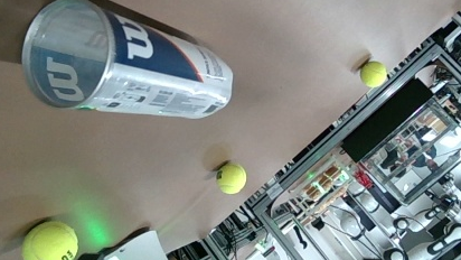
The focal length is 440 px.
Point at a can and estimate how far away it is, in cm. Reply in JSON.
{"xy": [122, 62], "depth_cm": 29.9}
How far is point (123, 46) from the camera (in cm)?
30.0
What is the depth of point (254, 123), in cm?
87.5
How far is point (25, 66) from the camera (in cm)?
30.2
